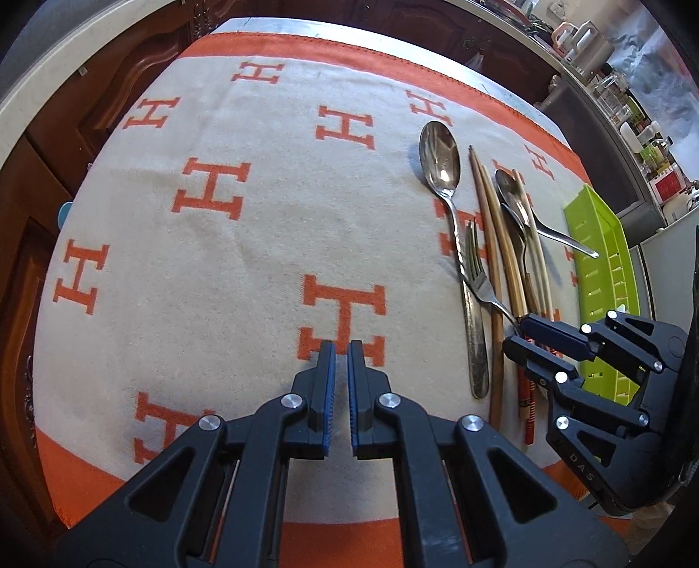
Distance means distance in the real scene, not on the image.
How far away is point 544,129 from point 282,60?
0.418 m

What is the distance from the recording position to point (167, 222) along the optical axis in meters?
0.134

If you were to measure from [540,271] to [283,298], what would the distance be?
209 mm

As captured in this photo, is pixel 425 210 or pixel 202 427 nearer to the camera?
pixel 202 427

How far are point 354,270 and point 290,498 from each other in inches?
5.23

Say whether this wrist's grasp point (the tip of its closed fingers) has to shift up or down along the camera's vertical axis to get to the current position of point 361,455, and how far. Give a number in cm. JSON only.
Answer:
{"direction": "down", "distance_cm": 1.8}

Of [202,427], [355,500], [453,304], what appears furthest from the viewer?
[453,304]

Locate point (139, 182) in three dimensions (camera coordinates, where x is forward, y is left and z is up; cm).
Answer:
(13.7, 13.9, 6.3)

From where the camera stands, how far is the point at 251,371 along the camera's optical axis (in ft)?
0.398

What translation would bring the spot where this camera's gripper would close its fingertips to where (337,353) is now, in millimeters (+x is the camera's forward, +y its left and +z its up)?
(4, 2, -6)

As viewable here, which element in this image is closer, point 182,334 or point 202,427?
point 202,427

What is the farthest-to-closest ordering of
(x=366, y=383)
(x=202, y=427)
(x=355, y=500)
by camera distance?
(x=355, y=500) → (x=366, y=383) → (x=202, y=427)

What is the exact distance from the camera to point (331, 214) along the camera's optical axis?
0.522 ft

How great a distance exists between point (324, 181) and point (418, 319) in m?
0.103

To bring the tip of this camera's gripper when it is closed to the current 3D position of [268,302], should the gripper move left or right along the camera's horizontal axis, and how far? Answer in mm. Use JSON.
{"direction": "left", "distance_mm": 38}

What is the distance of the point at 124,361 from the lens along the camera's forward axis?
104 mm

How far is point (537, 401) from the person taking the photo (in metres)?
0.148

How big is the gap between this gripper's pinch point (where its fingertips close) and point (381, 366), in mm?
26

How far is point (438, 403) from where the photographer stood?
0.136m

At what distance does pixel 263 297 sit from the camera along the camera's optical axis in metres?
0.135

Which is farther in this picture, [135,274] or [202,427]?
[135,274]

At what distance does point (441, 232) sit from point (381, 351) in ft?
0.298

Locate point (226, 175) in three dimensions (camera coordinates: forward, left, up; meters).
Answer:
(0.152, 0.074, 0.063)

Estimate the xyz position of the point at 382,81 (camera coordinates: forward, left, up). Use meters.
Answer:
(0.227, -0.042, 0.202)

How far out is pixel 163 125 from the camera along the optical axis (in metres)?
0.155

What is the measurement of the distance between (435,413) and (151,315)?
0.167 metres

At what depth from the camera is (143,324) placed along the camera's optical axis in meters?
0.114
